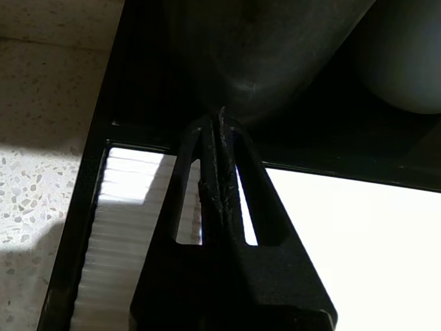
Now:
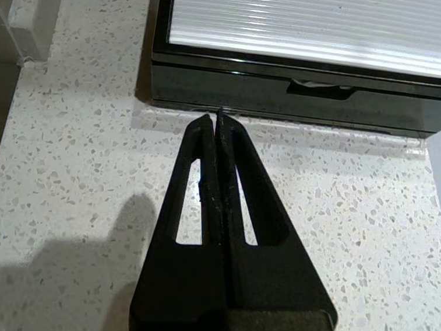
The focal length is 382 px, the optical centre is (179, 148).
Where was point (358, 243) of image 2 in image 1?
out of view
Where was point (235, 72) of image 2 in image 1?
out of view
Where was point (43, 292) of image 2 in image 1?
out of view
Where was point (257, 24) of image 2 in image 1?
out of view
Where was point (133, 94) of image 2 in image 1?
out of view
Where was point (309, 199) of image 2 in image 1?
out of view
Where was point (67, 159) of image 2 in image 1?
out of view
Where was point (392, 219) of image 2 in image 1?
out of view
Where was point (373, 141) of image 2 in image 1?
out of view
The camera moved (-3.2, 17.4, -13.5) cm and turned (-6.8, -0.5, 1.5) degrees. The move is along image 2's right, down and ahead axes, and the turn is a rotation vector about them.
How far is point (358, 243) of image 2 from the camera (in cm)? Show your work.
Same point in image 1: out of view, so can't triangulate
Depth by eye ≈ 25.6 cm
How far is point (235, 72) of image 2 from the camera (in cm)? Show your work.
Same point in image 1: out of view, so can't triangulate
Depth by eye ≈ 23.2 cm
